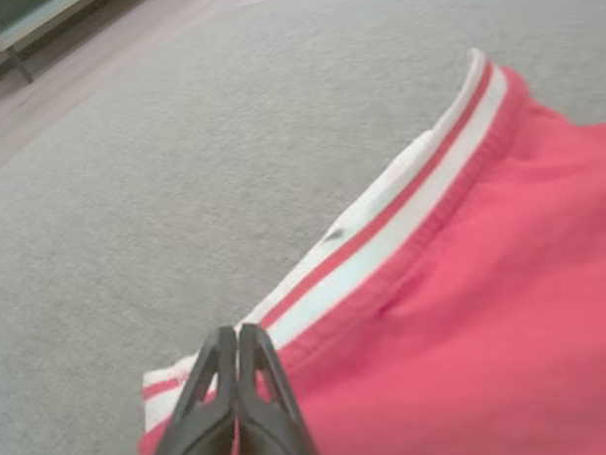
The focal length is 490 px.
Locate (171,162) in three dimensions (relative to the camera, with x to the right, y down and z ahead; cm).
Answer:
(-7.4, -3.6, 27.4)

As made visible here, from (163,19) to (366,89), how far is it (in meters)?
1.900

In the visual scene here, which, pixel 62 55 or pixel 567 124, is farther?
pixel 62 55

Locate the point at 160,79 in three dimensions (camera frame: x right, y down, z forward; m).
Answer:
(-0.114, -0.118, 0.395)

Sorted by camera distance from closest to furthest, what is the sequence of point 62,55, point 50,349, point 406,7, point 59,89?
point 50,349
point 406,7
point 59,89
point 62,55

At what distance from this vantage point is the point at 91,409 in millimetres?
168

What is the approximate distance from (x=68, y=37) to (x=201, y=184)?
234.5 cm

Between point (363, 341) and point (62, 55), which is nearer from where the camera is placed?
point (363, 341)

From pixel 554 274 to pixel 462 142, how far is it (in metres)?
0.053

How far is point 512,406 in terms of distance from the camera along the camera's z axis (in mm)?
99

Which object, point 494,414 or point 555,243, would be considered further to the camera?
point 555,243

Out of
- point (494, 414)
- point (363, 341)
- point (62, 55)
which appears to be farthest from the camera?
point (62, 55)

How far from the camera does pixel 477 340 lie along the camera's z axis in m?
0.112

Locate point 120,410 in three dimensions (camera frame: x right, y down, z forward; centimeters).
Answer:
(-6.6, 6.6, 16.3)

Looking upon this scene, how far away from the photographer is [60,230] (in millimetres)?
263

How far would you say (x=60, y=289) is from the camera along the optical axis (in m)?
0.225

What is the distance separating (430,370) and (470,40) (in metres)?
0.215

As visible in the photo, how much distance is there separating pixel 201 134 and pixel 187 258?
105mm

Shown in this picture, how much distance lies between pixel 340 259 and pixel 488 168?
57 mm

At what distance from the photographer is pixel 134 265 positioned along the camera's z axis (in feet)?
0.711

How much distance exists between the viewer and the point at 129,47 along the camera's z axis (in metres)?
1.808

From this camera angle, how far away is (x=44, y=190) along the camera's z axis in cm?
31.1

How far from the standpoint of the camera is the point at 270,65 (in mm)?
333
